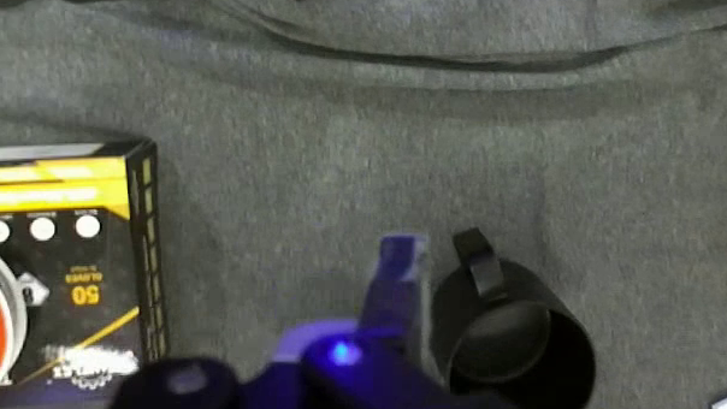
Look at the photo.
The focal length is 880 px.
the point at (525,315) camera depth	52.8 cm.
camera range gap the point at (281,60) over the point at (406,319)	37.4 cm.
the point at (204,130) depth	51.8 cm.
